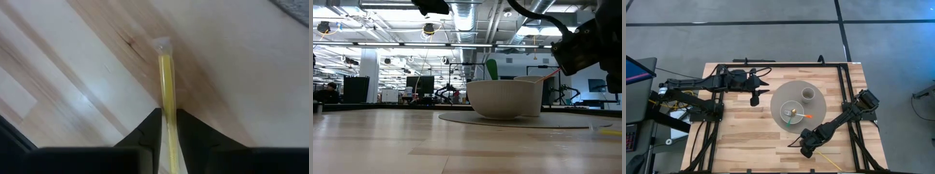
Along the hand's up/down axis, how far is the yellow utensil at pixel (166, 82) from the gripper's pointing line (mm)? Answer in a sentence. The gripper's vertical error to the yellow utensil at pixel (166, 82), expressed in its own frame, is 28 millimeters up.
Give me the depth of the yellow utensil at pixel (166, 82). I need it in mm. Answer in a sentence. Seen from the camera, the yellow utensil at pixel (166, 82) lies at a depth of 85 millimeters.
In the left-right direction, how far is the yellow utensil at pixel (166, 82) from the fingers (mm)? Answer in a sentence. The left/right displacement of the yellow utensil at pixel (166, 82) relative to the tool tip is 4 millimeters left.
